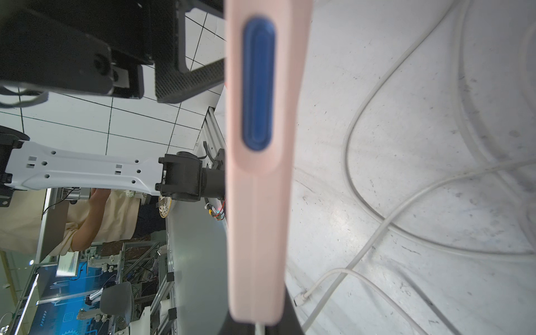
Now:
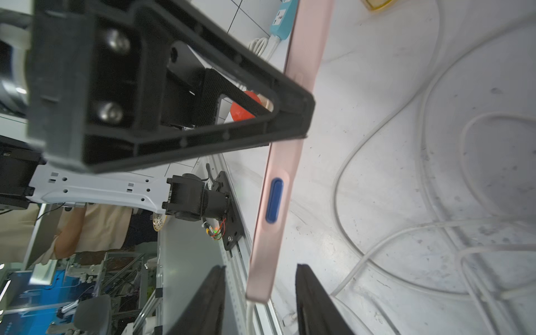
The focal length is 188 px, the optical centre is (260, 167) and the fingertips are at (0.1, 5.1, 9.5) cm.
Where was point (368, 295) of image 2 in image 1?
[391, 264]
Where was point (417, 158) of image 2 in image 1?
[453, 92]
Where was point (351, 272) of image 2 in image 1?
[370, 240]
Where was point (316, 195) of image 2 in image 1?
[324, 158]
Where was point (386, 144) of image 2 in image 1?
[410, 82]
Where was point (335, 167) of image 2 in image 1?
[345, 122]
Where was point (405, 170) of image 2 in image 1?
[437, 109]
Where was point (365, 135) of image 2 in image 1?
[380, 77]
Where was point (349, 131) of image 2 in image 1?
[361, 76]
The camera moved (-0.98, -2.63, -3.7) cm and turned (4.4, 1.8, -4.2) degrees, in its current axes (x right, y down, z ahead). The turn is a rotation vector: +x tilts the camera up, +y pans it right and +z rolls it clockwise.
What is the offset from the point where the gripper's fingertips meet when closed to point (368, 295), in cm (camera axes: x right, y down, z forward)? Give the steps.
In image 1: (391, 264)
Lens distortion: small
Without the rotation = (391, 264) rotated by (-4.4, -1.8, 4.2) degrees = (380, 290)
Disparity in x = 380 - 368 = 12 px
Pixels from centre = 380 - 260 = 120 px
Depth = (focal length · move right - pixels from centre · move ahead) / disparity = (188 · (-0.98) - 120 · (-3.7)) / 12 = (-184.24 - (-444)) / 12 = 259.76 / 12 = 21.6 cm
Right of the camera ≈ 12.4 cm
Down from the camera ≈ 13.7 cm
Offset = (right, down, depth) - fingertips = (12.4, 13.7, 21.6) - (0.1, 5.1, 9.5) = (12.3, 8.6, 12.1) cm
Between the fingers? no
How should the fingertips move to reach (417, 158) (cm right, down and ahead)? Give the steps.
In image 1: (453, 92)
Lens distortion: small, but non-square pixels can throw off triangulation
Estimated depth ≈ 20.5 cm
Right of the camera = (x - centre x) · depth / focal length = (417 - 260) · 20.5 / 188 = 17.1 cm
Down from the camera = (y - centre y) · depth / focal length = (158 - 167) · 20.5 / 188 = -1.0 cm
Offset = (right, down, depth) - fingertips = (17.1, -1.0, 20.5) - (0.1, 5.1, 9.5) = (17.0, -6.1, 11.0) cm
Between the fingers? no
